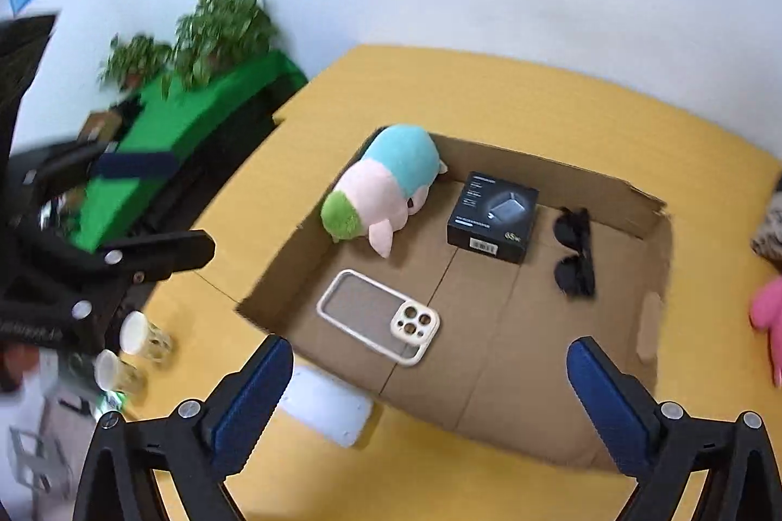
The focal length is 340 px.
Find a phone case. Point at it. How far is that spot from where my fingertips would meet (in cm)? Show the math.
Where the fingertips would meet: at (432, 332), depth ≈ 12.9 cm
Phone case: at (374, 314), depth ≈ 39.9 cm
Forward = object depth − fingertip depth = 39.9 − 12.9 = 27.0 cm
Right of the fingertips ≈ -6.8 cm
Down from the fingertips ≈ 5.4 cm
Distance = √(forward² + right² + down²) = √(27.0² + (-6.8)² + 5.4²) = 28.4 cm
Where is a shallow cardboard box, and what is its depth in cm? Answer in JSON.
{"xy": [649, 317], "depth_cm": 29.6}
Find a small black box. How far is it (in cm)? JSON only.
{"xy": [491, 216], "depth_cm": 41.4}
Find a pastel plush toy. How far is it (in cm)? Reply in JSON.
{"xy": [380, 186], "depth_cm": 39.8}
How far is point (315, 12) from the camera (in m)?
0.82
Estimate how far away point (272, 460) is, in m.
0.31
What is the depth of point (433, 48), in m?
0.81
